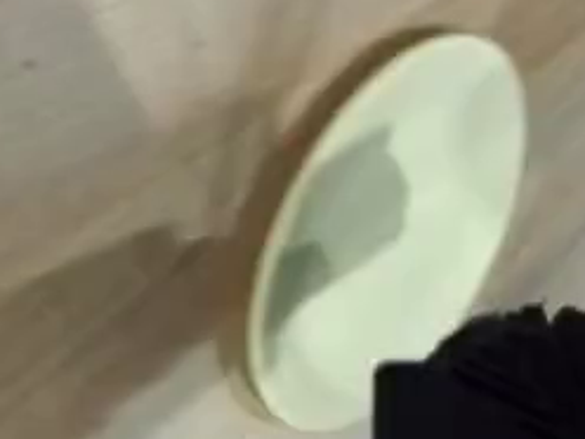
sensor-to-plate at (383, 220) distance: 23.3cm
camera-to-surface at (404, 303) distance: 26.1cm
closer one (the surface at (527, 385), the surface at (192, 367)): The surface at (527, 385)
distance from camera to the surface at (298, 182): 19.8cm
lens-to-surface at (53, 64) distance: 14.2cm
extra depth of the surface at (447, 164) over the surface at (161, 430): 4.2cm
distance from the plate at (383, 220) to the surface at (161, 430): 8.0cm
